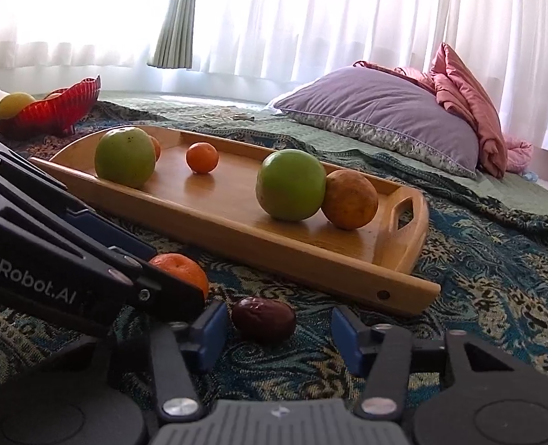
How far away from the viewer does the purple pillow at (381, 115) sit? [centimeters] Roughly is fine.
92
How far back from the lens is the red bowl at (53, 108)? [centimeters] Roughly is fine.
44
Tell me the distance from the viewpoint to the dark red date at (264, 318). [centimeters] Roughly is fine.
15
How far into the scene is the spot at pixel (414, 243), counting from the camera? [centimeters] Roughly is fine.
22
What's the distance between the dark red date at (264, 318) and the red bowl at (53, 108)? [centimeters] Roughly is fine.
50
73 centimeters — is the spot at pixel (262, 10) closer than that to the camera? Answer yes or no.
no
